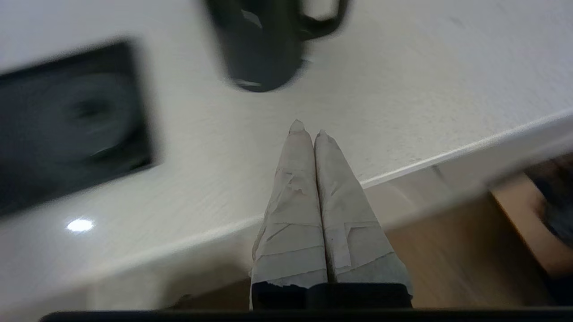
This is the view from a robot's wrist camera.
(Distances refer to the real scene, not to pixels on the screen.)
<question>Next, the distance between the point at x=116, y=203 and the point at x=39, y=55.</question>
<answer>30.2 centimetres</answer>
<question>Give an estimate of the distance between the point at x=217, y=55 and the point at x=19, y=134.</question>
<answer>30.3 centimetres</answer>
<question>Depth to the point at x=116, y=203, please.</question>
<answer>36.2 centimetres</answer>
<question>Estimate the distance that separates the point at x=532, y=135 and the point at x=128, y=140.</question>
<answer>56.3 centimetres</answer>
